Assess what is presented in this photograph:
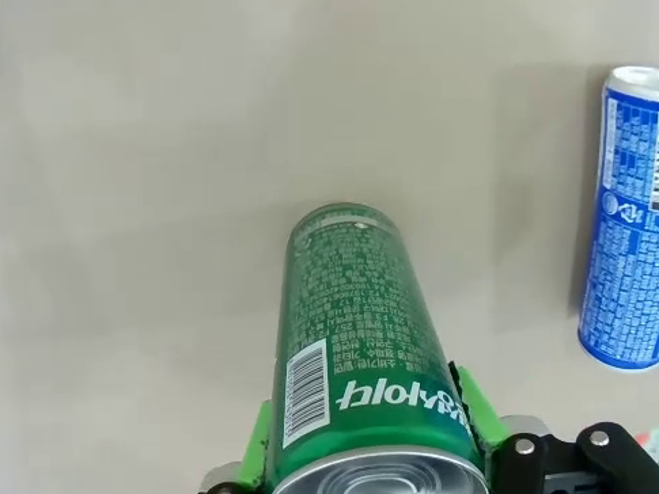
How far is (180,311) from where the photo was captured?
0.229 meters

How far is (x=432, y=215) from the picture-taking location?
21.0 centimetres

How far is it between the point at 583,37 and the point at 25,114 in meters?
0.234

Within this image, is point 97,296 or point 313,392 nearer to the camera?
point 313,392

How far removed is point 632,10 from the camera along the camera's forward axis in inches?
6.49

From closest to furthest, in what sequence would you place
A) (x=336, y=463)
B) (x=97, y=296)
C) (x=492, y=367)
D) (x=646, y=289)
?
(x=336, y=463)
(x=646, y=289)
(x=97, y=296)
(x=492, y=367)

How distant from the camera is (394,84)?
182 mm

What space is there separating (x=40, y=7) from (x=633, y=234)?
0.252m

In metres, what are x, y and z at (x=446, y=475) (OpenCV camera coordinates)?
(0.024, 0.047, 0.093)

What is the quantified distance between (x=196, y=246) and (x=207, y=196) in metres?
0.025

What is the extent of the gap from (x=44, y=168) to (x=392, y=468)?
0.187 meters

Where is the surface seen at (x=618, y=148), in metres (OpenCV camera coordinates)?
(0.110, -0.039, 0.164)

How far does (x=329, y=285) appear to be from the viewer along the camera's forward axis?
0.142 meters

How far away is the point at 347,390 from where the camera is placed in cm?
10.4

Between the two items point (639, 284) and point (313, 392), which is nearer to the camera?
point (313, 392)

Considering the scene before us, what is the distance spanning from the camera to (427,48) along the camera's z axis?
6.91 inches

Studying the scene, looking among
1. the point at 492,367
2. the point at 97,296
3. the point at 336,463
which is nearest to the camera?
the point at 336,463

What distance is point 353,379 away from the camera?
0.348 ft

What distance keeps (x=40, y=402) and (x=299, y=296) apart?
22.0cm

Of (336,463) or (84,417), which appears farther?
(84,417)

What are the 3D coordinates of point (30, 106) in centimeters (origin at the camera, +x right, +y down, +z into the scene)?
(-12.5, -6.1, 17.6)

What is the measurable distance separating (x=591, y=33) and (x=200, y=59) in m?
0.157

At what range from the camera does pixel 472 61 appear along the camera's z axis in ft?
0.584
